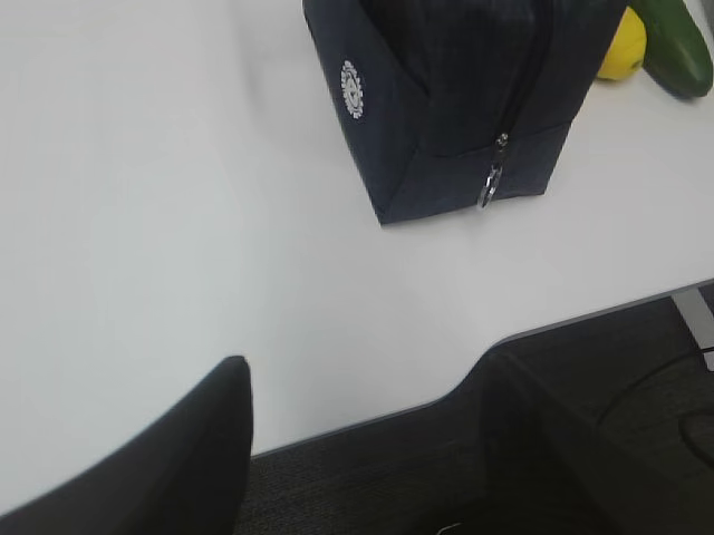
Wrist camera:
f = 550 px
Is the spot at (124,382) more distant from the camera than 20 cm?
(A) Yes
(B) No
(A) Yes
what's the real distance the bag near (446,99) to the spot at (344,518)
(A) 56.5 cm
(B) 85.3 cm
(B) 85.3 cm
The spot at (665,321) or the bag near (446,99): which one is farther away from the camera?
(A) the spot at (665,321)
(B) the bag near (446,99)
(A) the spot at (665,321)
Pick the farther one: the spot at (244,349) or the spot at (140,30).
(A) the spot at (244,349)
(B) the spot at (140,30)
(B) the spot at (140,30)
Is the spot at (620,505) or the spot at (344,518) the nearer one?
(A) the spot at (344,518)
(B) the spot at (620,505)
(B) the spot at (620,505)
